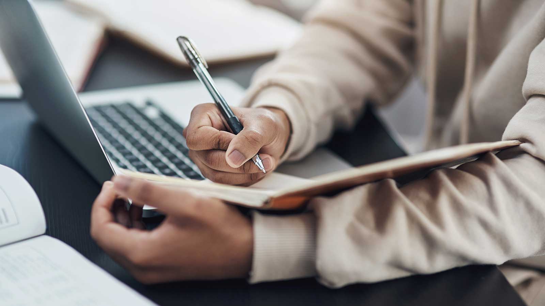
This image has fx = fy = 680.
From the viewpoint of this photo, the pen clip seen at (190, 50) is fifty-eight centimetres away.
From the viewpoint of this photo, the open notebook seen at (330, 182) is forty-six centimetres away.
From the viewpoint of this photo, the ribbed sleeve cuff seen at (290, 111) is sixty-five centimetres away.
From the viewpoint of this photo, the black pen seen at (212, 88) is fifty-seven centimetres away.
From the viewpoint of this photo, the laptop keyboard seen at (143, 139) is sixty-eight centimetres away.
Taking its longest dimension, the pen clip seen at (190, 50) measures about four centimetres.
